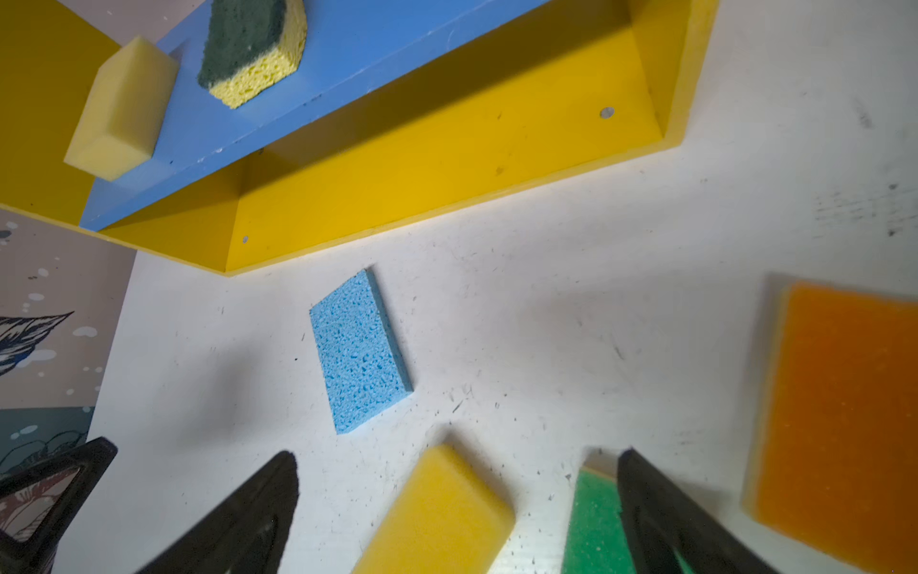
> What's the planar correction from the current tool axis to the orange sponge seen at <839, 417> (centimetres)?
17.8 centimetres right, 3.1 centimetres down
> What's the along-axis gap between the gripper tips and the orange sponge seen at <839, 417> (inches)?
About 1.9 inches
